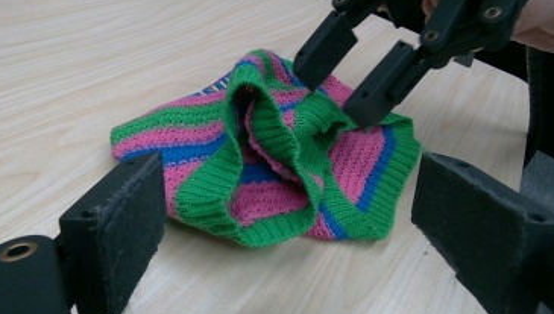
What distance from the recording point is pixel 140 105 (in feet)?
0.76

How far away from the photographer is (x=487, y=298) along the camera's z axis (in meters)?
0.07

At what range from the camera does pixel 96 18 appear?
301 millimetres

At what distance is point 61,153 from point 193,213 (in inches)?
3.98

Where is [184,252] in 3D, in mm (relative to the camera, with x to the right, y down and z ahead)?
(-47, 48, 164)

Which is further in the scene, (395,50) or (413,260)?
(413,260)

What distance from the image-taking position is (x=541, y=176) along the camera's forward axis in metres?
1.43

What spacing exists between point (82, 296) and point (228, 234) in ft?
0.29

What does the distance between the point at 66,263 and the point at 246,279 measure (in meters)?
0.11

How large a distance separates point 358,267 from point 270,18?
304 millimetres

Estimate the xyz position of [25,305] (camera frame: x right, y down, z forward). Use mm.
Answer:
(-38, 23, 48)

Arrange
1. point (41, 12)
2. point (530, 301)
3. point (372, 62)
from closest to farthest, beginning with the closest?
point (530, 301) → point (41, 12) → point (372, 62)

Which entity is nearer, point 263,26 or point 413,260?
point 413,260

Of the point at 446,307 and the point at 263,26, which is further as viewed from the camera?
the point at 263,26

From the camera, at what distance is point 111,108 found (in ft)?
0.73

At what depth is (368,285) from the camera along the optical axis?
0.573ft

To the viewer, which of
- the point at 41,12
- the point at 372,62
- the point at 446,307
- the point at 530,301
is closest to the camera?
the point at 530,301

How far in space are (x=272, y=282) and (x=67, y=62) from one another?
8.90 inches

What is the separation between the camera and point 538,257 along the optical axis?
6.7 cm

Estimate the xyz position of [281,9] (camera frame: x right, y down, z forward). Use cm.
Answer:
(0.5, -18.4, 40.8)

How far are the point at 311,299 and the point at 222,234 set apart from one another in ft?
0.18

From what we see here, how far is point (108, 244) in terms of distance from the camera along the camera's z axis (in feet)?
0.22

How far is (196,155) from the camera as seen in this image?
174 millimetres
